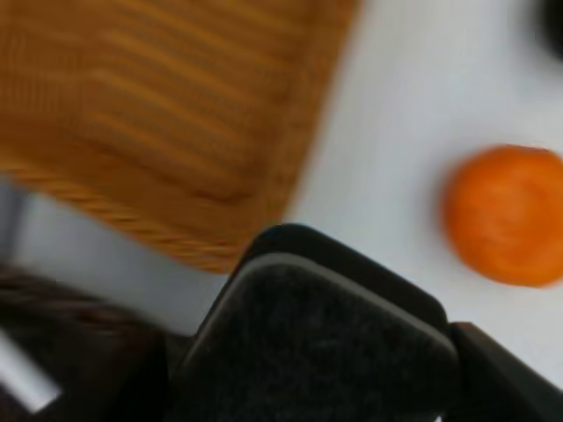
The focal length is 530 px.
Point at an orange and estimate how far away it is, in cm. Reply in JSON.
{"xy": [505, 215], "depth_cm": 24.3}
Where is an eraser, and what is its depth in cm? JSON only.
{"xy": [318, 352], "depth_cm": 9.4}
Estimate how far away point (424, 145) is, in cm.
27.0
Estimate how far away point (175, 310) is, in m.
0.31
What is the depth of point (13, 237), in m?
0.33
